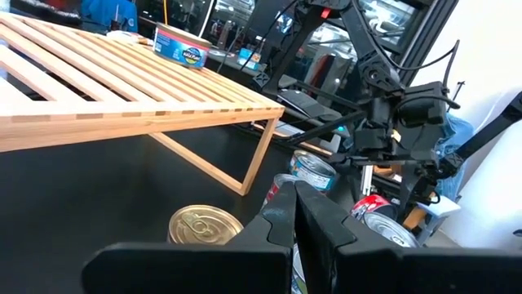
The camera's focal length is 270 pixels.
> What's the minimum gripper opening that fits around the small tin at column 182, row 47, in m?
Something like 0.038 m.
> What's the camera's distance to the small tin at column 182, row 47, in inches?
It's 12.9 in away.
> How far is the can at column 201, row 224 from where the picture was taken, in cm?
About 28.3 cm from the camera.
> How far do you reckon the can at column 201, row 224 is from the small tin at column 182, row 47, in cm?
21.5 cm or so.
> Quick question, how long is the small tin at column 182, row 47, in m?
My estimate is 0.066 m.
